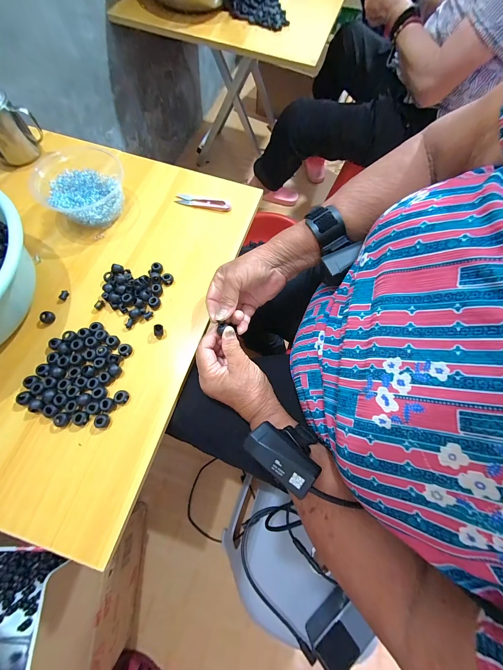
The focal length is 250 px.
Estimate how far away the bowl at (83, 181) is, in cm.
41.8
